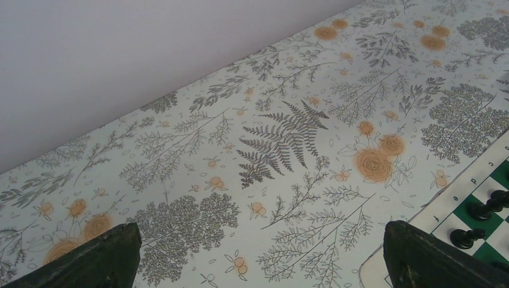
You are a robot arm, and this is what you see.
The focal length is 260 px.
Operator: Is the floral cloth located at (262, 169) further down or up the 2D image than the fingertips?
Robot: Up.
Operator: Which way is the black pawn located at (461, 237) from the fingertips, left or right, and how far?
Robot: Right 20.7 cm.
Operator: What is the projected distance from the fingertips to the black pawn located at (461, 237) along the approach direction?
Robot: 12.9 cm.
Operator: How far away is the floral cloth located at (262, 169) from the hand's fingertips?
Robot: 22.6 cm.
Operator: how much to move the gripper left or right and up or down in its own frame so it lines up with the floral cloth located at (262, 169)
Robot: Right 0.4 cm; down 9.3 cm.
